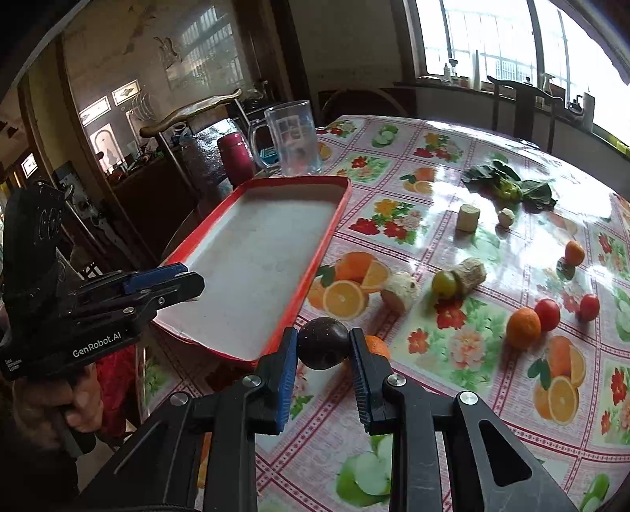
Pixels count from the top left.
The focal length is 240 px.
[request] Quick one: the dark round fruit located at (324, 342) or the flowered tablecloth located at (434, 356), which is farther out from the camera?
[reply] the flowered tablecloth
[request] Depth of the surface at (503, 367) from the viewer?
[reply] 14.7 cm
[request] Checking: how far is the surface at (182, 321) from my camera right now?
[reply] 25.5 cm
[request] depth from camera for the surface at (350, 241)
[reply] 30.0 cm
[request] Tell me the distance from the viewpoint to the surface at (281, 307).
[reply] 24.4 cm
